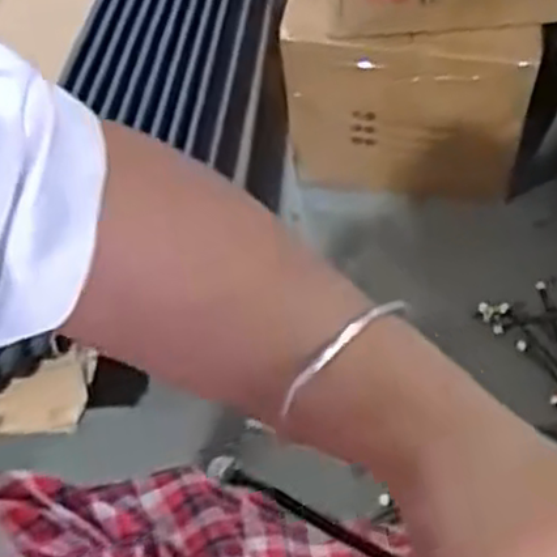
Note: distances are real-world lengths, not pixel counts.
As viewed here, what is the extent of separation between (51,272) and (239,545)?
0.707 feet

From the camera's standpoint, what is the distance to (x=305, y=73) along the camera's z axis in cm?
107.6

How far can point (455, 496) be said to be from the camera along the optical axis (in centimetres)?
22.8

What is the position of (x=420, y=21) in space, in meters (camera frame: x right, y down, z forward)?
(0.161, -0.297, 0.961)

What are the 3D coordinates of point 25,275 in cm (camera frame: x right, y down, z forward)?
(-7.7, -0.3, 29.4)

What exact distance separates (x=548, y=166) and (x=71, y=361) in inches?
28.49

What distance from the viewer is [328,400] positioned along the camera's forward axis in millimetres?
266

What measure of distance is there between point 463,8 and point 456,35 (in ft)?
0.160

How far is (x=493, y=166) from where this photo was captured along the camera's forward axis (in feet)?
3.642

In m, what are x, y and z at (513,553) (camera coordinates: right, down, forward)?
(0.057, 0.066, 0.217)

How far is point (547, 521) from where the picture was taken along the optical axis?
21.8 cm

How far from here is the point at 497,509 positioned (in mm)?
223

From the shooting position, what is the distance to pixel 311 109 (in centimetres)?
113.6

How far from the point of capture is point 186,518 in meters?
0.475

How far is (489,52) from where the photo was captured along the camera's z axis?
3.212 feet
